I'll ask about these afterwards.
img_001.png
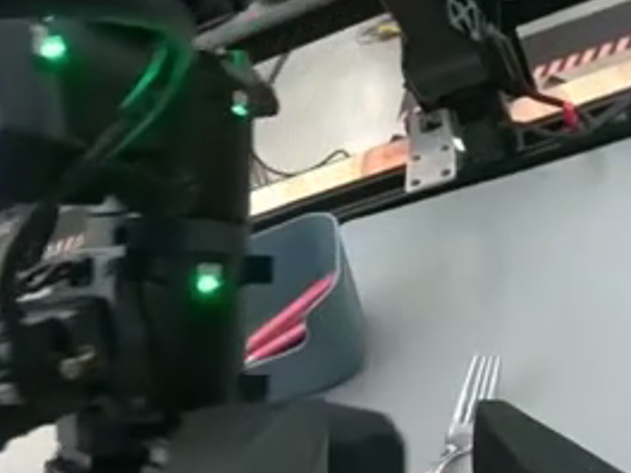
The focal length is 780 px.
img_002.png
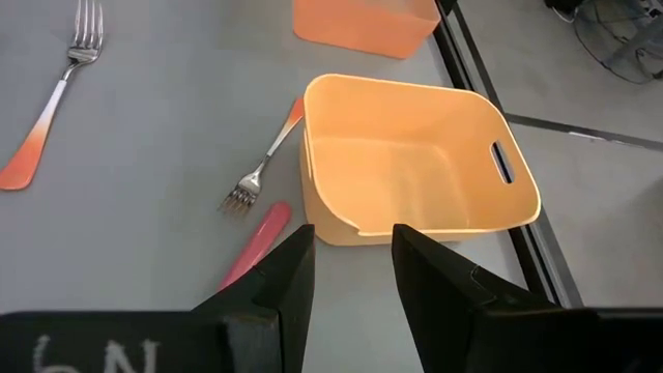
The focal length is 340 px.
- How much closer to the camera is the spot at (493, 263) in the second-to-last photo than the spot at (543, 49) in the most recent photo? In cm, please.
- 183.9 cm
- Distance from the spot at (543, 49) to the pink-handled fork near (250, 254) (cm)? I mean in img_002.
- 290.5 cm
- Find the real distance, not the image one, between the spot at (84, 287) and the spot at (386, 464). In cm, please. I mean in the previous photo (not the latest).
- 10.3 cm
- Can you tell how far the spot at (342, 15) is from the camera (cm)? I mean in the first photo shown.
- 105.1 cm
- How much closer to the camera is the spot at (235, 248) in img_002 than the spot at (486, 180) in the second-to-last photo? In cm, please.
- 43.8 cm
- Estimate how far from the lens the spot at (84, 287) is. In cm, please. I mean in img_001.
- 23.1 cm
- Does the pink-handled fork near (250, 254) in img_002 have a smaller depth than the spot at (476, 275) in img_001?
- Yes
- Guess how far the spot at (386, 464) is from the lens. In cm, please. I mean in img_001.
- 20.2 cm
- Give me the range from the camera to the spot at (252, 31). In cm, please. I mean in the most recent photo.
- 41.2 cm
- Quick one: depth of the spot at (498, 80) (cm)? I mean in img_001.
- 71.0 cm
